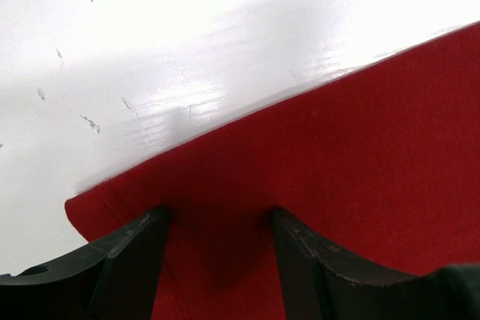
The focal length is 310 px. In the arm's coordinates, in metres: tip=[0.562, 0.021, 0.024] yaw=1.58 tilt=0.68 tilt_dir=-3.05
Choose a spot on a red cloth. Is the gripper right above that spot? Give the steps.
Red cloth: at (370, 155)
Going straight down, the gripper lands at: (216, 209)
Gap right in the picture ≈ 0.070 m
Gap up in the picture ≈ 0.026 m
Picture right, in the arm's axes = (cos(yaw), sin(yaw)) = (cos(1.58), sin(1.58)) = (-0.009, 1.000)
Picture up, in the arm's axes = (-sin(yaw), cos(yaw)) = (-1.000, -0.009)
Move = gap right × picture right + gap up × picture up = 0.070 × (-0.009, 1.000) + 0.026 × (-1.000, -0.009) = (-0.027, 0.070) m
Goal = tip + move = (0.562, 0.021) + (-0.027, 0.070) = (0.535, 0.091) m
Length of the move = √((-0.027)² + 0.070²) = 0.075 m
Lined up (within 0.02 m)? 0.075 ≥ 0.02, so no
